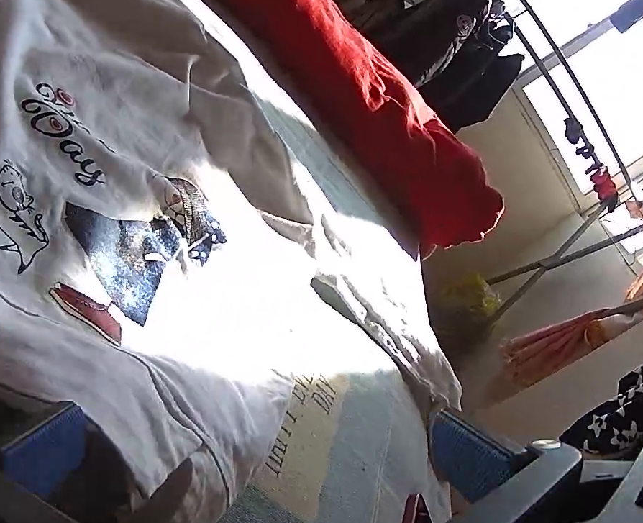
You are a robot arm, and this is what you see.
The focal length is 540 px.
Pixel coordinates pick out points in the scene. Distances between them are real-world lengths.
Length of the straight line joining the point at [314, 65] and the point at [25, 359]? Just about 82.0 centimeters.
distance camera the point at [345, 317] That's 49.8 centimeters.
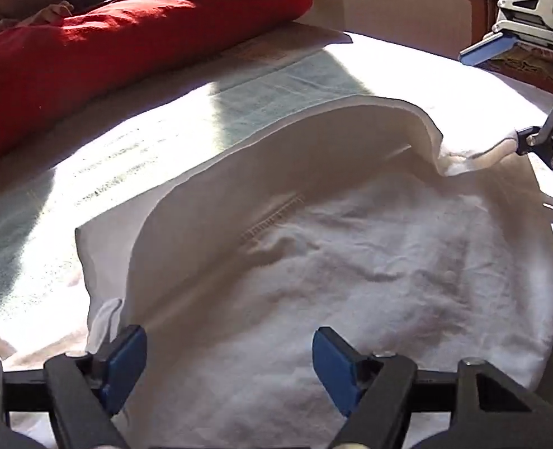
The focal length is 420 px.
Length of the straight line joining the point at [433, 8] and the point at [368, 263]? Just about 154.0 centimeters.
distance camera the point at [452, 274] That's 23.1 centimeters.
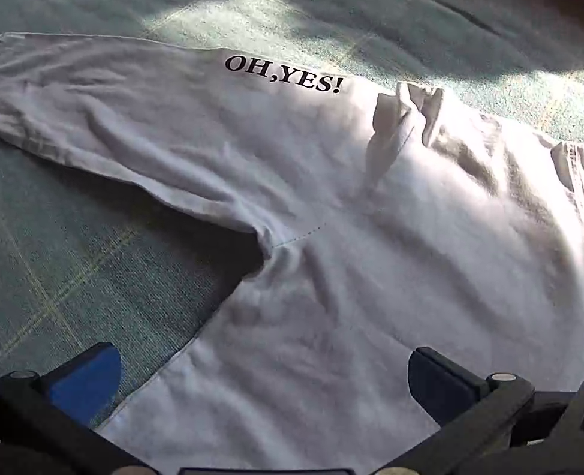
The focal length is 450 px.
Length of the straight line joining the point at [411, 30] and the point at [349, 116]? Just about 11.9 centimeters.
distance camera the point at [229, 117] That's 30.7 centimeters.
